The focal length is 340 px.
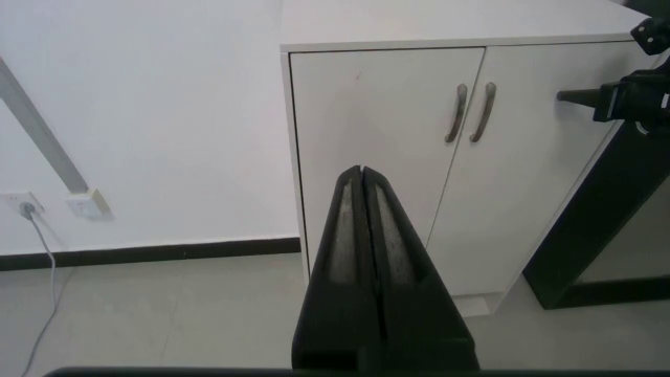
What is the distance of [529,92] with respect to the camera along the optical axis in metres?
0.460

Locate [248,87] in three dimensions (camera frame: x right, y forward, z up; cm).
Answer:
(-16.9, 69.9, 20.9)

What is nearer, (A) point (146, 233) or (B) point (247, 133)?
(B) point (247, 133)

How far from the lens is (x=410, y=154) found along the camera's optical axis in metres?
0.512

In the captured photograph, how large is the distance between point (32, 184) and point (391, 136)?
0.877 metres

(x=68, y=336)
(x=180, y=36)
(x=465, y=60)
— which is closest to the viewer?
(x=465, y=60)

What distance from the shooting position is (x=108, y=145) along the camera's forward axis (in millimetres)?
766

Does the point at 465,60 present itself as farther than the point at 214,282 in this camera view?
No

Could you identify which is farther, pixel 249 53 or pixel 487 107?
pixel 249 53

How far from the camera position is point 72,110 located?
0.708 meters

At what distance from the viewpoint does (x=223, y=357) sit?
0.854 m

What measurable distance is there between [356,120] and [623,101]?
0.302 m

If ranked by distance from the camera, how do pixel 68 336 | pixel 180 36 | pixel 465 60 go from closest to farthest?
pixel 465 60, pixel 180 36, pixel 68 336

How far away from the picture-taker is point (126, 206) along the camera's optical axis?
35.20 inches

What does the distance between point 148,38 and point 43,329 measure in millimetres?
826

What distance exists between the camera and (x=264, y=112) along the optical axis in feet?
2.422

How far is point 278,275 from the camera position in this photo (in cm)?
100.8

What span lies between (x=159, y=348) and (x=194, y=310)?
0.117 metres

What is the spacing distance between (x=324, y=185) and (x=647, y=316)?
41.89 inches

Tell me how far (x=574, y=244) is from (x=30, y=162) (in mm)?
1262

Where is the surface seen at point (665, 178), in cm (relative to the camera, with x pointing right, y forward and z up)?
(56.7, 58.0, 2.0)

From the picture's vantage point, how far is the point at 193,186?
34.01 inches

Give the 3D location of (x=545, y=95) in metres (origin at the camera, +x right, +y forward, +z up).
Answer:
(0.291, 0.465, 0.129)
